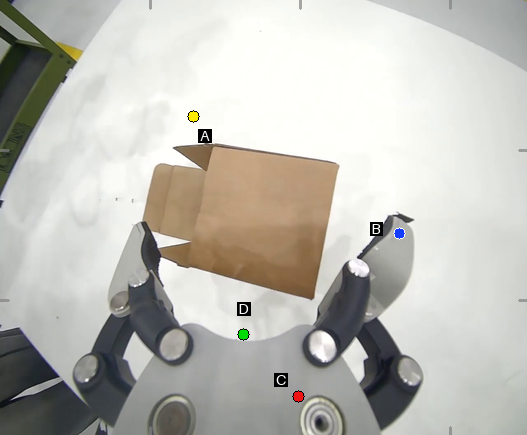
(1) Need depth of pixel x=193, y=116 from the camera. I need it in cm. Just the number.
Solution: 22.9
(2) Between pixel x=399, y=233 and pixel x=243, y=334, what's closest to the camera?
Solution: pixel x=399, y=233
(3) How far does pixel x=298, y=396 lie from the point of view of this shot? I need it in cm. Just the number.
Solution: 4.6
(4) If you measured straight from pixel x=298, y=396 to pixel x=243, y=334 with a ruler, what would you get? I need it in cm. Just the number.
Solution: 17.1
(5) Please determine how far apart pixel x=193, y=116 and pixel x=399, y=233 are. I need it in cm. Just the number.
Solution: 23.2
